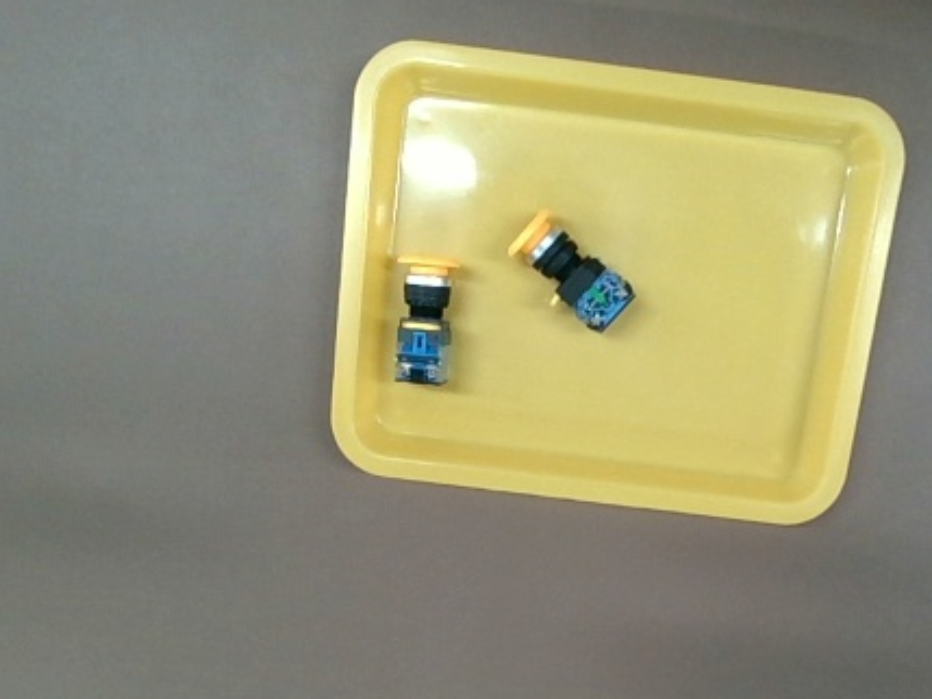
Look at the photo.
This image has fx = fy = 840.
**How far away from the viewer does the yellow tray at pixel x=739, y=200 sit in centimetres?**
About 53.5 cm

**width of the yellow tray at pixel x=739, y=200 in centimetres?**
About 33.5 cm

